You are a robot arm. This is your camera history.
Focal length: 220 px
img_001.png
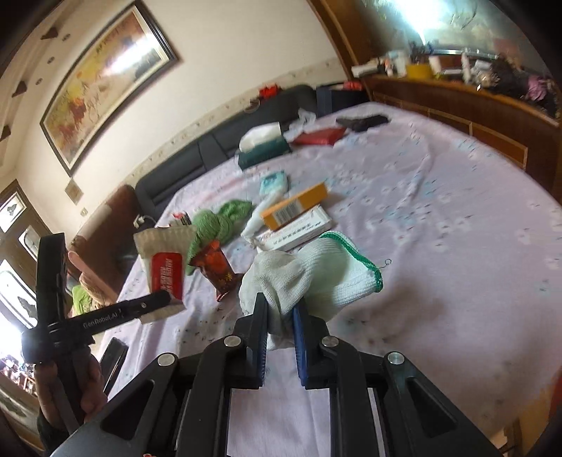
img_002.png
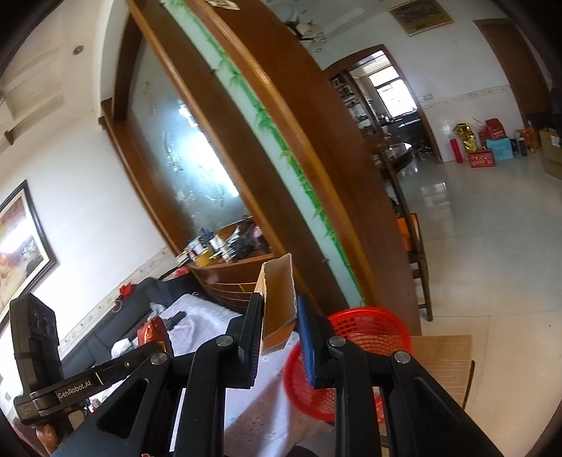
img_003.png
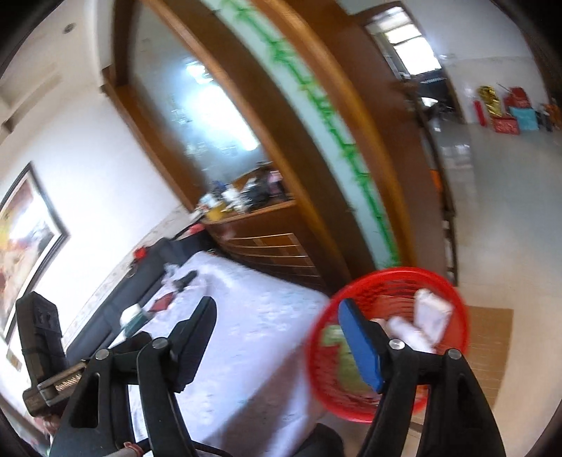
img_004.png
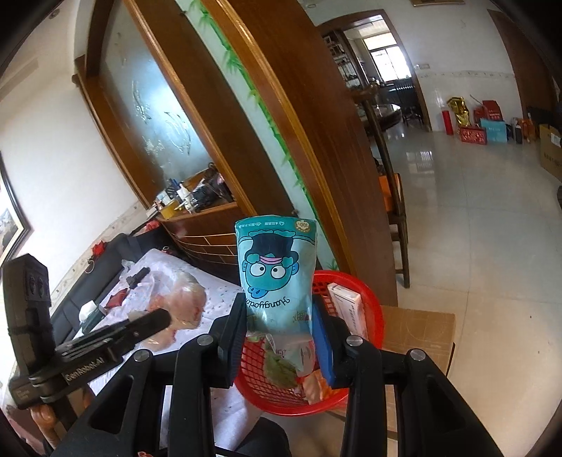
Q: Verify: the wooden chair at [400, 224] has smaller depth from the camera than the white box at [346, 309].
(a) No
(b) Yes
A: a
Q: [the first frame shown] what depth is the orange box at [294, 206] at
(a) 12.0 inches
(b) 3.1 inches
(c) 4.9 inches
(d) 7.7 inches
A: a
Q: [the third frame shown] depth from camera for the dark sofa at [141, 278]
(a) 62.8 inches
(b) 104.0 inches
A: a
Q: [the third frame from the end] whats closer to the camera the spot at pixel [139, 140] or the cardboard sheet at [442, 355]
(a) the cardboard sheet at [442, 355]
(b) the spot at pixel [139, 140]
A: a
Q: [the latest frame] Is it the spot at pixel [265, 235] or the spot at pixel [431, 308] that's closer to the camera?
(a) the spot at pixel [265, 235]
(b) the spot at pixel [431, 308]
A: a
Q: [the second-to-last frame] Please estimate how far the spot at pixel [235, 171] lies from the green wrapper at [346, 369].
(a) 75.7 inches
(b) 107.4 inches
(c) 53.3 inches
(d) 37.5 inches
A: d
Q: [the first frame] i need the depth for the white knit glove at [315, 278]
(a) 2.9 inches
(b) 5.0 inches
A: b
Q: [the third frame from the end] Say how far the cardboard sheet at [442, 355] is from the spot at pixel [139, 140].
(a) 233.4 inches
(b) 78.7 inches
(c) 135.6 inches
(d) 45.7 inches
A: b
